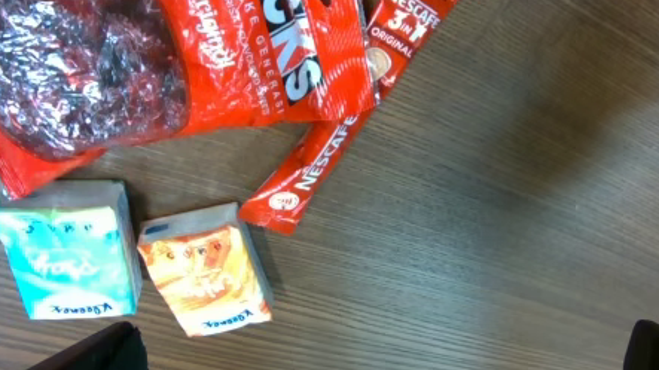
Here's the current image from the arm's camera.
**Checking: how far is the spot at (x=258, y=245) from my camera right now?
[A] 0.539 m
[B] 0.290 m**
[B]

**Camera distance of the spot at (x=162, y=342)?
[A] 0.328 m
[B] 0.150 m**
[A]

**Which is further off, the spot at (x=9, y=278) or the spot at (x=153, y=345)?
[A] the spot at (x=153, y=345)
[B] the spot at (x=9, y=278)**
[A]

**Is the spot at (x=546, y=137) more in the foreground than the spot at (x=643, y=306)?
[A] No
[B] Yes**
[B]

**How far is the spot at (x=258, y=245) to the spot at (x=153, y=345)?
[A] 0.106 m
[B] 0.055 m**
[A]

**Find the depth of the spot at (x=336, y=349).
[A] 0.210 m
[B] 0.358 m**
[B]

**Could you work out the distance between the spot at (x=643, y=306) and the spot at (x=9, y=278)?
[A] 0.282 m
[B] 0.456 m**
[B]

